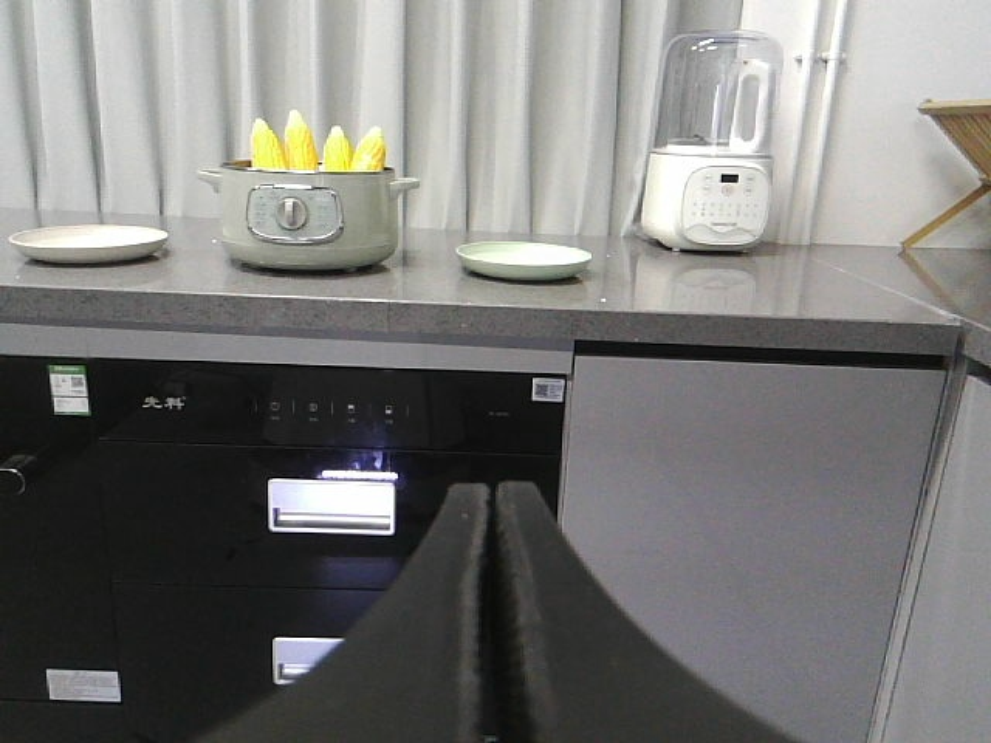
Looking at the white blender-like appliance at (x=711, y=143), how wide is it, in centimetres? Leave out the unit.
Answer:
21.8
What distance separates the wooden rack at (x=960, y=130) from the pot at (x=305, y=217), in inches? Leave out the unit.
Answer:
45.7
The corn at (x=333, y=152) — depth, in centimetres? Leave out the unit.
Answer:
114.2
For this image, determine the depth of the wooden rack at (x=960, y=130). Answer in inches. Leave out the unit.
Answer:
54.4
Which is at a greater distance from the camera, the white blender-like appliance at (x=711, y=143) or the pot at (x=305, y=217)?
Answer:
white blender-like appliance
